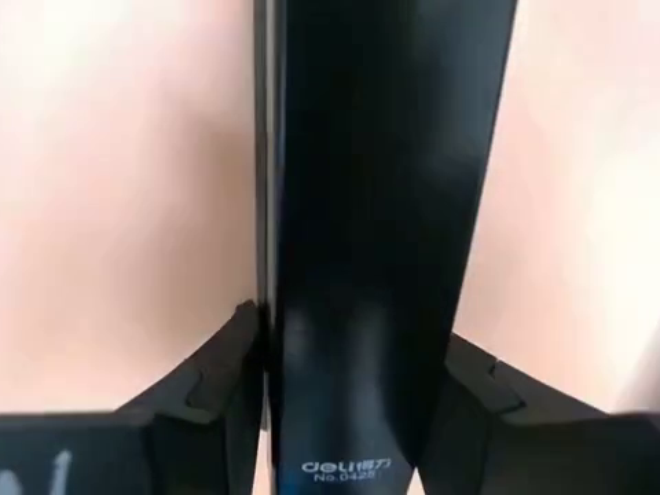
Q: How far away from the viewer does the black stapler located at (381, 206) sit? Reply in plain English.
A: Looking through the camera, the black stapler located at (381, 206) is about 5.8 centimeters away.
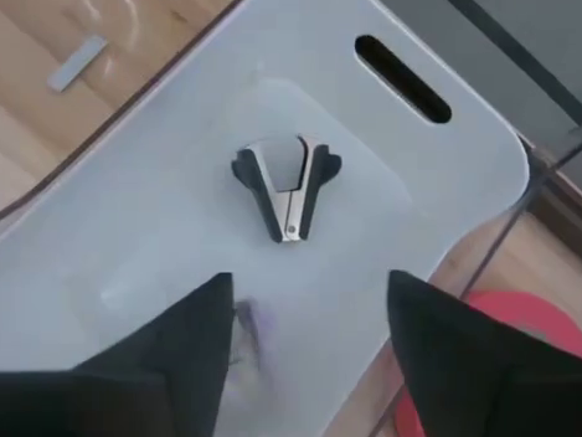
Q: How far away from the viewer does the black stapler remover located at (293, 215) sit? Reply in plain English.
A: Looking through the camera, the black stapler remover located at (293, 215) is about 21.2 centimeters away.
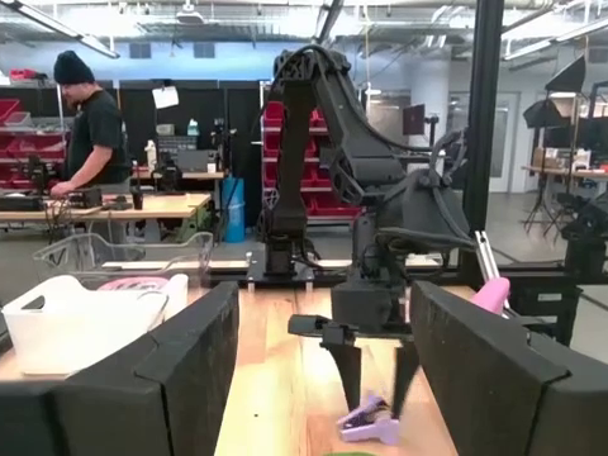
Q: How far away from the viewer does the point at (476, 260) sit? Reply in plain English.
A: Looking through the camera, the point at (476, 260) is about 79.4 centimeters away.
